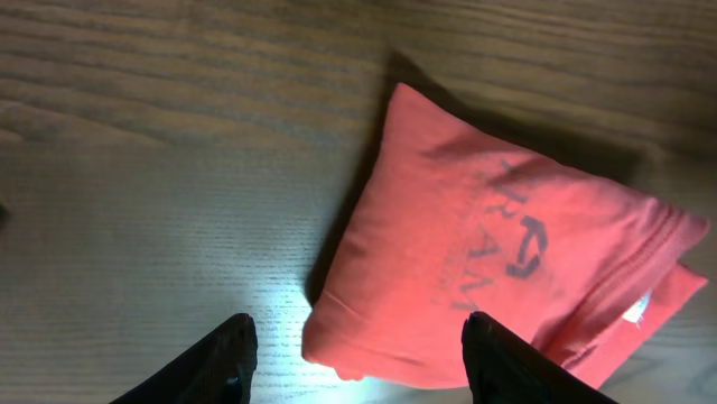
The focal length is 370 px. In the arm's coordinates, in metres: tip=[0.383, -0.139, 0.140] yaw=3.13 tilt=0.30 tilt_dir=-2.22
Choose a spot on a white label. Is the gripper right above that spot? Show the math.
White label: at (633, 314)
Spot straight below the gripper: (318, 205)
Gap right in the image ≈ 0.192 m
Gap up in the image ≈ -0.063 m
Image right, in the arm's axes = (cos(yaw), sin(yaw)) = (cos(3.13), sin(3.13)) = (-1.000, 0.012)
Image up, in the arm's axes = (-sin(yaw), cos(yaw)) = (-0.012, -1.000)
Move = gap right * image right + gap up * image up = 0.192 * (-1.000, 0.012) + (-0.063) * (-0.012, -1.000) = (-0.191, 0.065) m
Target = tip + move = (0.383, -0.139) + (-0.191, 0.065) = (0.192, -0.074) m
Distance to move = sqrt((-0.191)^2 + 0.065^2) = 0.202 m
Lined up (within 0.02 m)? 0.202 >= 0.02, so no
